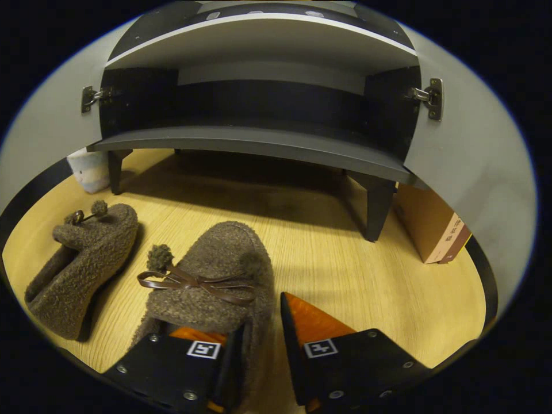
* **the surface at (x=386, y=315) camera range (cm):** 14.6
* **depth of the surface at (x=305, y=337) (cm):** 7.5
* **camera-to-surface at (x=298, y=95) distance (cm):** 35.0
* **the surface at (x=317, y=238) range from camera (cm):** 24.7
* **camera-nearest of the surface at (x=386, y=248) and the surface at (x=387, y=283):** surface at (x=387, y=283)
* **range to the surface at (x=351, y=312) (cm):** 15.3
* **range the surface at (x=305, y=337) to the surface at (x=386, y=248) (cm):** 22.6
